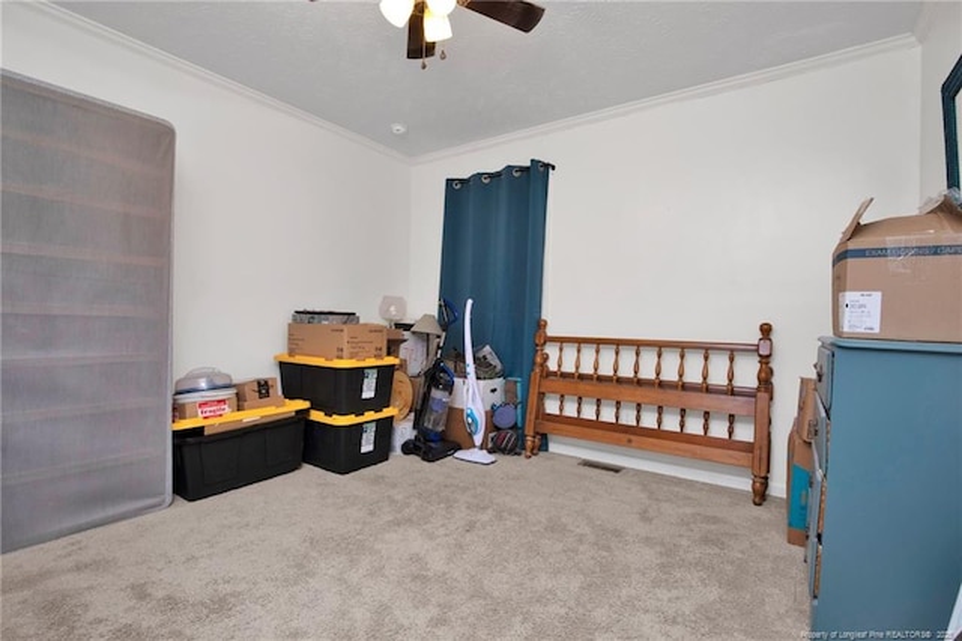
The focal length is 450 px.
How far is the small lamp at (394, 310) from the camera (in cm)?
385.4
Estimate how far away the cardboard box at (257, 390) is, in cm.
269.1
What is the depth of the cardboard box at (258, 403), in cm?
267.2
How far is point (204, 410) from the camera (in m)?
2.387
